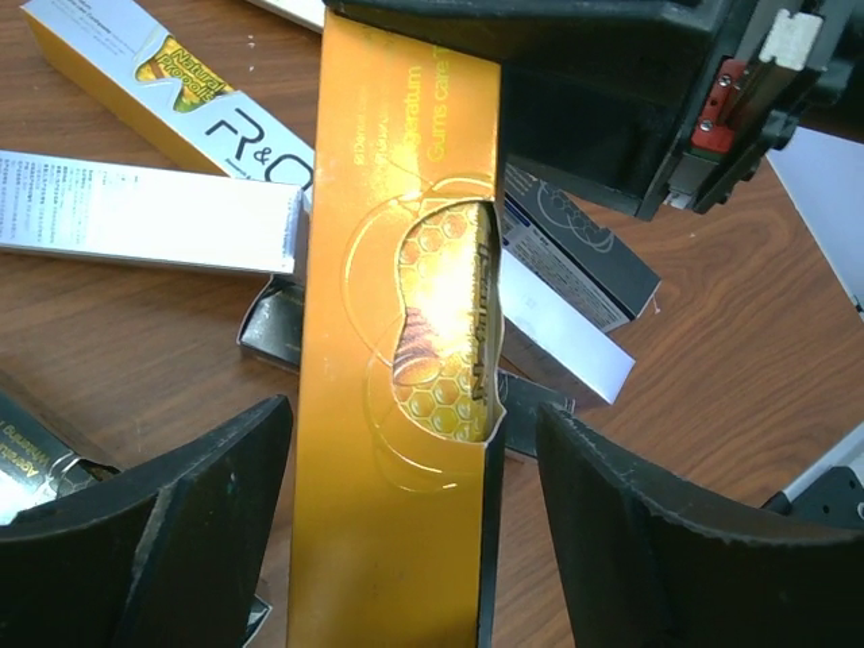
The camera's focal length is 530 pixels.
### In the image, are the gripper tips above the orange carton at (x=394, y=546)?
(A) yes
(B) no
(A) yes

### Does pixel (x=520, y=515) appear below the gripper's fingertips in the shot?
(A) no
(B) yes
(B) yes

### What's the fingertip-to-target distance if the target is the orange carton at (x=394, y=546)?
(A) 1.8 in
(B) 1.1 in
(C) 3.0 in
(A) 1.8 in

